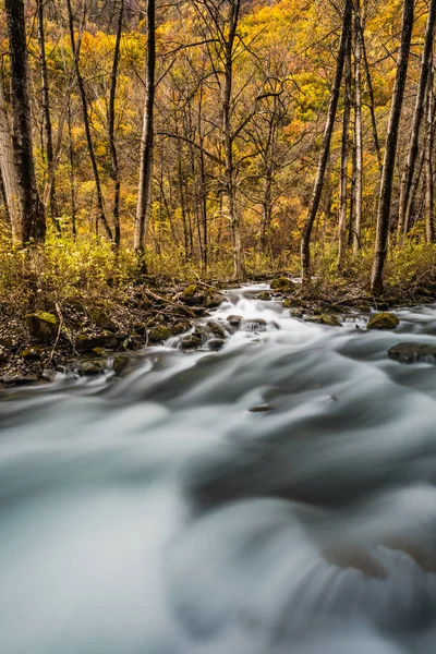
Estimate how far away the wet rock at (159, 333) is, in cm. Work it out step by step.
Edges: (147, 334), (171, 334)
Physical size ≈ 38.2 cm
Size in pixels = 171 − 147 = 24 px
Focal length ≈ 340 px
Depth = focal length × physical size ÷ size in pixels = 340 × 38.2 ÷ 24 = 541.2 cm
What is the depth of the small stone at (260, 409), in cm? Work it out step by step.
Edges: (247, 410), (272, 407)
Physical size ≈ 28.4 cm
Size in pixels = √((272 − 247)² + (410 − 407)²) = 25 px
Depth = focal length × physical size ÷ size in pixels = 340 × 28.4 ÷ 25 = 386.2 cm
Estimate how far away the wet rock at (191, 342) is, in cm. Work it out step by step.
Edges: (180, 343), (202, 343)
Physical size ≈ 34.3 cm
Size in pixels = 202 − 180 = 22 px
Depth = focal length × physical size ÷ size in pixels = 340 × 34.3 ÷ 22 = 530.1 cm
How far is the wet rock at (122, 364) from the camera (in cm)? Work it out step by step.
Edges: (119, 355), (119, 376)
Physical size ≈ 28.2 cm
Size in pixels = 376 − 355 = 21 px
Depth = focal length × physical size ÷ size in pixels = 340 × 28.2 ÷ 21 = 456.6 cm
